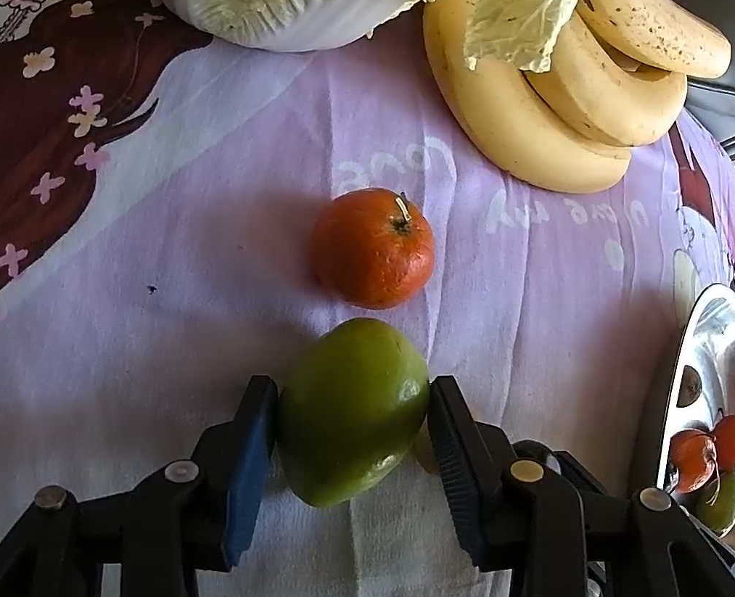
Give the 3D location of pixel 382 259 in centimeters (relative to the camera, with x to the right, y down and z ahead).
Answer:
(0.4, -1.1, 12.3)

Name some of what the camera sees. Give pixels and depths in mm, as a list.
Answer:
- green fruit [351, 411]: 106 mm

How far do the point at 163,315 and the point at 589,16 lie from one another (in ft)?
0.63

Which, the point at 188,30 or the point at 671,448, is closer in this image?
the point at 188,30

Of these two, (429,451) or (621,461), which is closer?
(429,451)

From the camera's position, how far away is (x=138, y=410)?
10.9 cm

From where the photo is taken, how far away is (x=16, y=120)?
0.10 meters

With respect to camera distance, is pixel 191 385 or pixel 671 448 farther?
pixel 671 448

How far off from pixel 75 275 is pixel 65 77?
7.1 cm

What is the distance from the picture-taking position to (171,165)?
0.12 meters

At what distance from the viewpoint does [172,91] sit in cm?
12.8

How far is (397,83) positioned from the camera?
16.7 cm

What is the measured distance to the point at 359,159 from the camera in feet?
0.50

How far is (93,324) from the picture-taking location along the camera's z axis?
0.352 feet

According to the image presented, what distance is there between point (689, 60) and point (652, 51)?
35mm

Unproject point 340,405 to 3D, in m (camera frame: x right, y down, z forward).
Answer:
(-0.006, 0.026, 0.107)

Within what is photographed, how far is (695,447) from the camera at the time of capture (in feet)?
0.62

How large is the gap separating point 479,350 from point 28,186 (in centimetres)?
16.5
